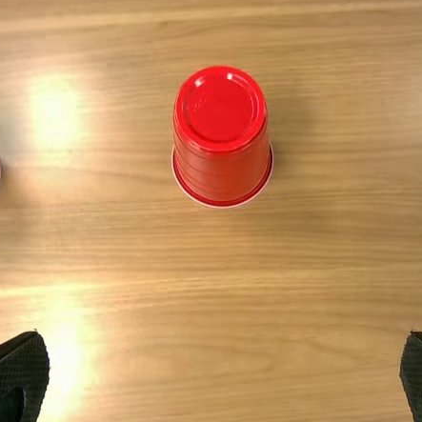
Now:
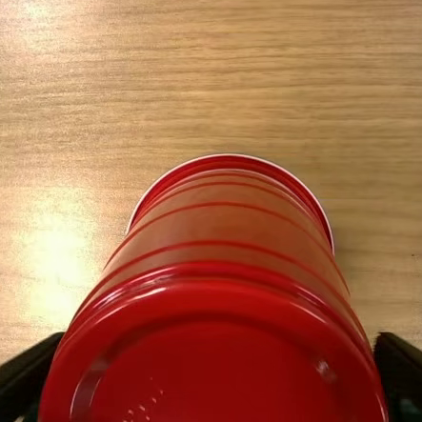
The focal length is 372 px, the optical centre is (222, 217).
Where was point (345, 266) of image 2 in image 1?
[280, 159]
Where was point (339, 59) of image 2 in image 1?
[265, 72]
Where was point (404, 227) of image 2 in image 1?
[305, 139]
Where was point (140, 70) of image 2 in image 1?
[180, 79]
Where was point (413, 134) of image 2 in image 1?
[302, 99]
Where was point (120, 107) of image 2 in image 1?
[171, 94]
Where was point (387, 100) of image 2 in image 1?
[288, 86]
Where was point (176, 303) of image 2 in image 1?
[210, 78]
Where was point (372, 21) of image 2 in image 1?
[277, 57]
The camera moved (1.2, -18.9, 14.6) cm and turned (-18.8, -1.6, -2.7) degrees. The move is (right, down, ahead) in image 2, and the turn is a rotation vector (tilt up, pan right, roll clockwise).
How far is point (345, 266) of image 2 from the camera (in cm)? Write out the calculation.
In image 1: (280, 159)
Lens distortion: small
Without the rotation = (280, 159) rotated by (18.8, 1.6, 2.7) degrees = (304, 25)
Shift in y = 25 - 266 = -241 px
Pixels from centre = 25 - 217 = -192 px
Depth = (focal length · move down - pixels from centre · move ahead) / shift = (372 · (-18.9) - (-192) · 14.6) / (-241) = (-7030.8 - (-2803.2)) / (-241) = -4227.6 / (-241) = 17.5 cm
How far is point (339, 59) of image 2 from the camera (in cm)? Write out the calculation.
In image 1: (265, 72)
Lens distortion: small
Without the rotation = (265, 72) rotated by (18.8, 1.6, 2.7) degrees = (298, -94)
Shift in y = -94 - 59 = -153 px
Pixels from centre = -94 - 217 = -311 px
Depth = (focal length · move down - pixels from centre · move ahead) / shift = (372 · (-18.9) - (-311) · 14.6) / (-153) = (-7030.8 - (-4540.6)) / (-153) = -2490.2 / (-153) = 16.3 cm
